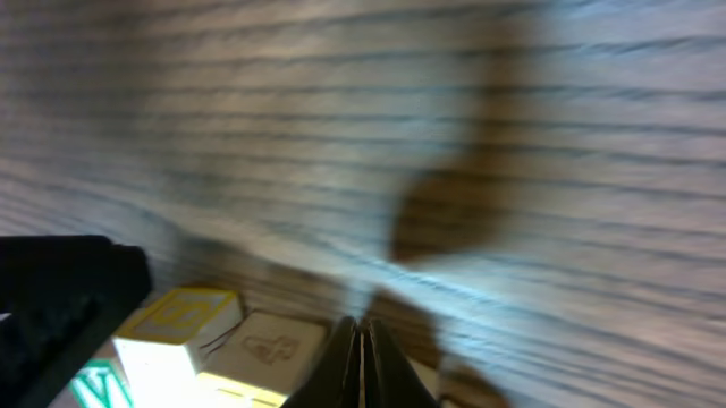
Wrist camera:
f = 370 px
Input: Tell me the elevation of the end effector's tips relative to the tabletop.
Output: 22 mm
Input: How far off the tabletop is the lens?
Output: 95 mm
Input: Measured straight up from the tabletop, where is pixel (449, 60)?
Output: 0 mm
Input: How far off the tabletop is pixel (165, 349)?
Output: 29 mm
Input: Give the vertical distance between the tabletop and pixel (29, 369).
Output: 58 mm
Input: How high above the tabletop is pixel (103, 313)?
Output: 42 mm
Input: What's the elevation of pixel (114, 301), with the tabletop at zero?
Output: 39 mm
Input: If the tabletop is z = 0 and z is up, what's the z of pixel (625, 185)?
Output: 0 mm
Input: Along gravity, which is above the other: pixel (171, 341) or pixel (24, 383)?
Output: pixel (24, 383)
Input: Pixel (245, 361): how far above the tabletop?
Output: 22 mm
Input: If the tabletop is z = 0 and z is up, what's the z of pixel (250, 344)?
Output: 16 mm
